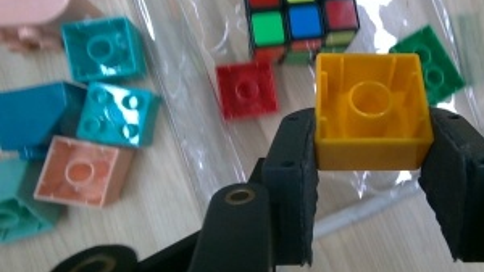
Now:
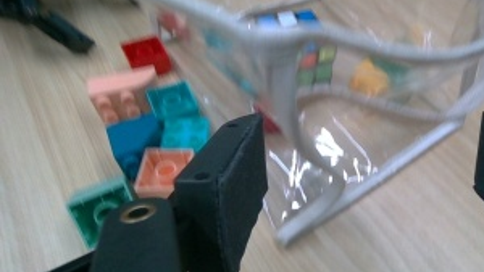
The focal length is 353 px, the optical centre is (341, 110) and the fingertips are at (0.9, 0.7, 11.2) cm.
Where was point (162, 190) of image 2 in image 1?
[73, 204]
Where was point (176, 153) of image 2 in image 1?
[96, 149]
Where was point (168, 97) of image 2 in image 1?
[95, 42]
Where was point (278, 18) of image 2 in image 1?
out of view
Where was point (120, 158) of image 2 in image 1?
[13, 149]
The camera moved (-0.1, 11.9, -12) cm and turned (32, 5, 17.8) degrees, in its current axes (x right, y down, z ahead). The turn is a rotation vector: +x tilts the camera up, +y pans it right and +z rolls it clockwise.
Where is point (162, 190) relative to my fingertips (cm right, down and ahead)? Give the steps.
In image 1: (73, 204)
Lens distortion: small
Corrected for the turn = (73, 204) rotated by (-32, -5, -17.8) degrees = (-42, 683)
Disparity in y = 683 − 190 = 493 px
Pixels from centre = 683 − 110 = 573 px
Depth = (focal length × move down − pixels from centre × move ahead) ÷ disparity = (353 × 11.9 − 573 × (-12)) ÷ 493 = (4200.7 − (-6876)) ÷ 493 = 11076.7 ÷ 493 = 22.5 cm
Right of the camera = (x − centre x) × depth ÷ focal length = (162 − 341) × 22.5 ÷ 353 = -11.4 cm
Down from the camera = (y − centre y) × depth ÷ focal length = (190 − 110) × 22.5 ÷ 353 = 5.1 cm
From the fingertips = (right, down, depth) − fingertips = (-11.4, 5.1, 22.5) − (0.9, 0.7, 11.2) = (-12.3, 4.4, 11.3) cm
Would closing now pinch that exact spot? no
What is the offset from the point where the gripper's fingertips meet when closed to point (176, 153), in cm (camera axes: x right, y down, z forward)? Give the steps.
In image 1: (96, 149)
Lens distortion: small
Corrected for the turn = (96, 149) rotated by (-32, -5, -17.8) degrees = (16, 532)
Disparity in y = 532 − 153 = 379 px
Pixels from centre = 532 − 110 = 422 px
Depth = (focal length × move down − pixels from centre × move ahead) ÷ disparity = (353 × 11.9 − 422 × (-12)) ÷ 379 = (4200.7 − (-5064)) ÷ 379 = 9264.7 ÷ 379 = 24.4 cm
Right of the camera = (x − centre x) × depth ÷ focal length = (176 − 341) × 24.4 ÷ 353 = -11.4 cm
Down from the camera = (y − centre y) × depth ÷ focal length = (153 − 110) × 24.4 ÷ 353 = 3.0 cm
From the fingertips = (right, down, depth) − fingertips = (-11.4, 3.0, 24.4) − (0.9, 0.7, 11.2) = (-12.3, 2.3, 13.2) cm
Would closing now pinch that exact spot? no
